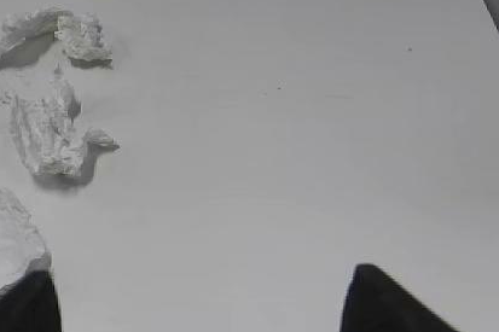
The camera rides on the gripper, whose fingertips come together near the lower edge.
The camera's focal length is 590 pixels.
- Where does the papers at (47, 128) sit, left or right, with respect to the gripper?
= left
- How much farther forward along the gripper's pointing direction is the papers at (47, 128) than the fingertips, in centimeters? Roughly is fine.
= 29
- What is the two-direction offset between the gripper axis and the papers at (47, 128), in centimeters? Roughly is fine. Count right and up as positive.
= -10, -5
